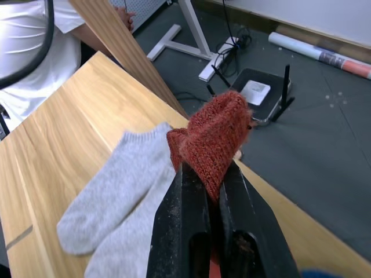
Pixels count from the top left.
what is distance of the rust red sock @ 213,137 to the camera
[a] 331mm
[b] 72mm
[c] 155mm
b
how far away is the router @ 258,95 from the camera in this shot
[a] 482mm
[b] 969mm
b
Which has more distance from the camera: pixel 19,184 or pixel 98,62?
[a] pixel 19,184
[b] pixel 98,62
b
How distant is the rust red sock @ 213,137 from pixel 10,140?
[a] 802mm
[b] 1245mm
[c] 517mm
c
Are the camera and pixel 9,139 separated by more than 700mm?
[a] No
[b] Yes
a
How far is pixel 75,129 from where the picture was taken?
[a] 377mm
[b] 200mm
a
